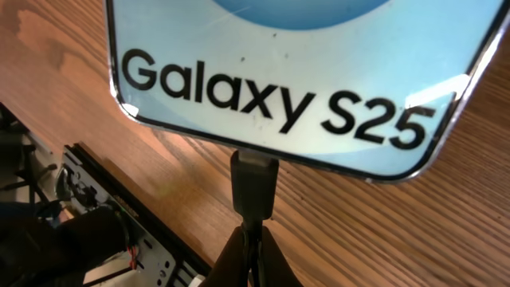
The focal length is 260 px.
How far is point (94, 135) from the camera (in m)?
0.37
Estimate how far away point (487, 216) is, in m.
0.17
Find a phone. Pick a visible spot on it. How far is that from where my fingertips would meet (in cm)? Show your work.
Where the fingertips would meet: at (252, 237), depth: about 9.5 cm
Phone: at (327, 84), depth: about 4.8 cm
Forward = object depth - fingertip depth = 4.8 - 9.5 = -4.7 cm
Right of the fingertips: about 1.4 cm
Down from the fingertips: about -4.6 cm
Straight-line distance = sqrt(forward^2 + right^2 + down^2) = sqrt((-4.7)^2 + 1.4^2 + (-4.6)^2) = 6.7 cm
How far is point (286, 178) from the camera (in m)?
0.24
